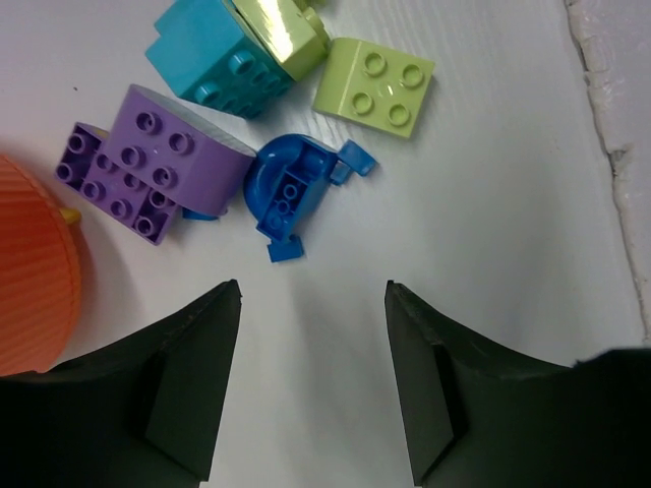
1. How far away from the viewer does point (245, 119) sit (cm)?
About 19.5 centimetres
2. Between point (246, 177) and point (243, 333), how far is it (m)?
About 0.085 metres
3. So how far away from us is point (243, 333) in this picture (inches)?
About 8.5 inches
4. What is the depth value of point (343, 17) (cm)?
About 17.9 centimetres
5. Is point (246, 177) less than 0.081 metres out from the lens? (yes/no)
No
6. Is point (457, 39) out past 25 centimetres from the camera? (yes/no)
No
